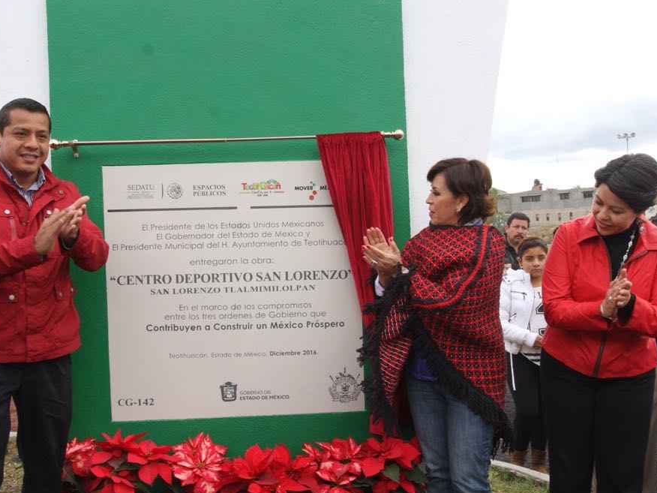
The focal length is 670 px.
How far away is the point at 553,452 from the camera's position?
113 inches

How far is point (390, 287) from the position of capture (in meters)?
2.83

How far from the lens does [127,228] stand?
321 centimetres

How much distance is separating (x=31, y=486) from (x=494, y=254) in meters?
2.13

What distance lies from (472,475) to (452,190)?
1.16m

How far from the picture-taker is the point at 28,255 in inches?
96.4

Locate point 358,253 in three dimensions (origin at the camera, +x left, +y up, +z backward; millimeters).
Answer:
(-144, -32, -3231)

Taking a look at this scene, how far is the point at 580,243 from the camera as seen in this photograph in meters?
2.89

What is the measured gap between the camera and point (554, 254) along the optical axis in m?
2.93

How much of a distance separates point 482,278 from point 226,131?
1427 mm

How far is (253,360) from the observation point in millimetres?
3292

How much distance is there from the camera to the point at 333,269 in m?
3.31

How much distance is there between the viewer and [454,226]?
2819mm

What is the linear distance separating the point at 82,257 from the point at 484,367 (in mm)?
1709

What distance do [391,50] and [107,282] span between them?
70.3 inches

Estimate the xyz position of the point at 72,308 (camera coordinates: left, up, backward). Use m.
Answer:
(1.11, -0.27, -2.89)

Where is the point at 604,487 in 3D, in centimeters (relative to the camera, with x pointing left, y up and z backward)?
(-112, -98, -280)

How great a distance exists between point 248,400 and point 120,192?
1189mm

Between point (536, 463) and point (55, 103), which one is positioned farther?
point (536, 463)
